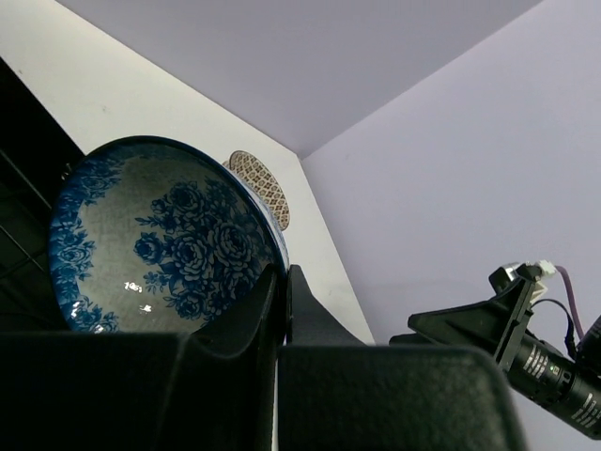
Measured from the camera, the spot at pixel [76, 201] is 15.9 centimetres away.
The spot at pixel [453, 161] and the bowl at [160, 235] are 72.1 centimetres apart.
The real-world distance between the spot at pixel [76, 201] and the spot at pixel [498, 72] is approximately 83.6 centimetres.
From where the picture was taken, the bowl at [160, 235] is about 17.5 centimetres away.
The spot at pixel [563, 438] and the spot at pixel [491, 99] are 63.3 centimetres apart.
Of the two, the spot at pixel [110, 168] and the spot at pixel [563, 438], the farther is the spot at pixel [563, 438].
